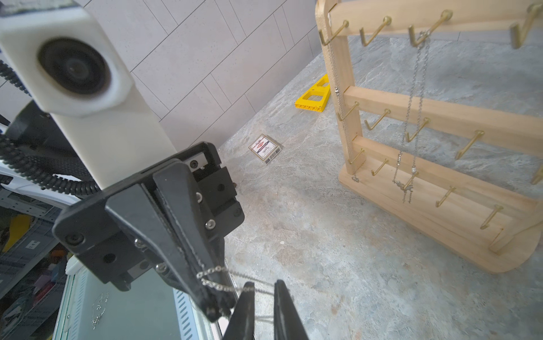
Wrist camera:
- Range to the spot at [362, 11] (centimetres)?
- 16.9 cm, roughly.
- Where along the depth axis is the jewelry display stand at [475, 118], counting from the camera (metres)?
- It's 0.165 m away.
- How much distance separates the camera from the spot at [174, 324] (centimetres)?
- I'd say 41.3 cm.
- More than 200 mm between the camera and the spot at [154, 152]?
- No.
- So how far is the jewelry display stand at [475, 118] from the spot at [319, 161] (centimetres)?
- They're about 29.2 cm apart.
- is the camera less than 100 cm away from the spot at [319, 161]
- Yes.
